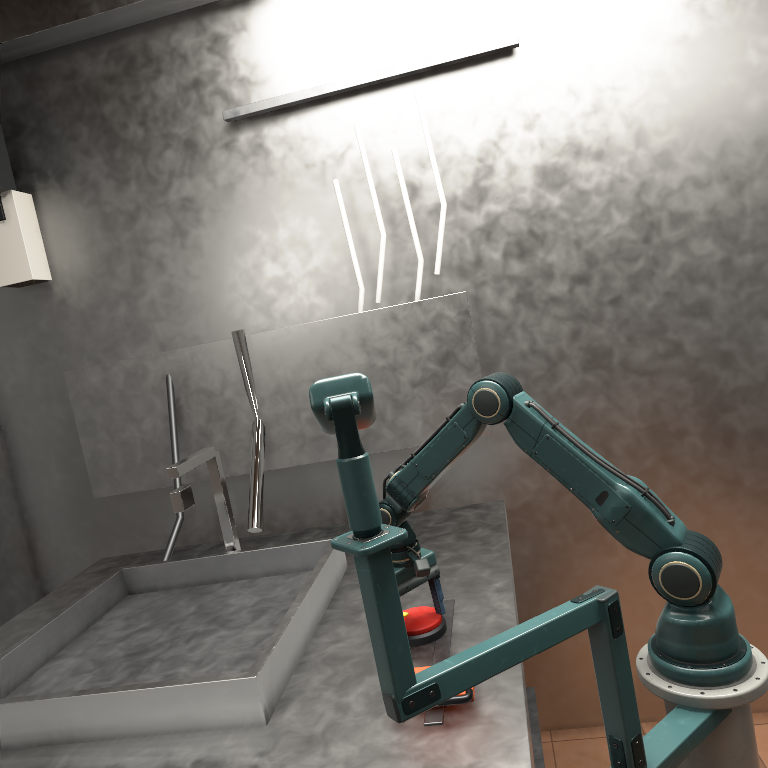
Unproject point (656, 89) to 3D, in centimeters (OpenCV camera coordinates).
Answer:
(81.5, -88.1, 197.9)

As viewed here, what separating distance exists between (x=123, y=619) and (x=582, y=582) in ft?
4.661

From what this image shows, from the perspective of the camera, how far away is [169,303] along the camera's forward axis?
228.8cm

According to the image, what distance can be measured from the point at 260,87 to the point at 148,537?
1.612 meters

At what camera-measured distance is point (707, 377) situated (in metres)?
2.058

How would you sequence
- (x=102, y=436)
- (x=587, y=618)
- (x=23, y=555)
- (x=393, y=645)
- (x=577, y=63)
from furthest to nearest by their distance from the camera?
1. (x=23, y=555)
2. (x=102, y=436)
3. (x=577, y=63)
4. (x=587, y=618)
5. (x=393, y=645)

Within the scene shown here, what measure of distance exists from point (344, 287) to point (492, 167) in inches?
23.78

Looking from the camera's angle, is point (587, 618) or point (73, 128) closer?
point (587, 618)

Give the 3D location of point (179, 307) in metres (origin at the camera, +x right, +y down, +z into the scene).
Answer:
(-0.706, -0.264, 2.284)

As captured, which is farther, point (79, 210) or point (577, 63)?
point (79, 210)

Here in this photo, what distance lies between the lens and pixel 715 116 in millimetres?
1964

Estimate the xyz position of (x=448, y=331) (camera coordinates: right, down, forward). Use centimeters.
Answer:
(19.8, -16.2, 203.4)

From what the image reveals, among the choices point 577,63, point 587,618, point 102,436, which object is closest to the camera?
point 587,618

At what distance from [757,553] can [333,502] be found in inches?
54.36

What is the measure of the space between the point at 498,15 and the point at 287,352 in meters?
1.221

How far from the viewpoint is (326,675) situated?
1.203 metres

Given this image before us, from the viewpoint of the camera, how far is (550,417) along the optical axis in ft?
3.341

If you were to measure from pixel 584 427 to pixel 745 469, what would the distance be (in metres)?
0.508

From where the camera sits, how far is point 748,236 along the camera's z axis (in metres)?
1.991

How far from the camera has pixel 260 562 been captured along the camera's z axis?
1.744 m

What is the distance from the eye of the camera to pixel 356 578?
5.368 feet

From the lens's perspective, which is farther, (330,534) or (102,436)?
(102,436)

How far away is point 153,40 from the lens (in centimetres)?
218.3
